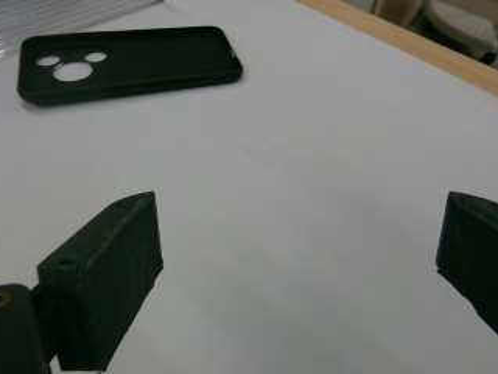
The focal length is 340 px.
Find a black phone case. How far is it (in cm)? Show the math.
Location: (157, 59)
Edges: (19, 72), (235, 55)
Size in the image = √((235 − 19)² + (72 − 55)²) = 217 px
Real size ≈ 17.0 cm
Distance = focal length × real size ÷ size in the image = 340 × 17.0 ÷ 217 = 26.6 cm
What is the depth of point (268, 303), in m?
0.17
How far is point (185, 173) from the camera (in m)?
0.22
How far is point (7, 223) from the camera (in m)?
0.18
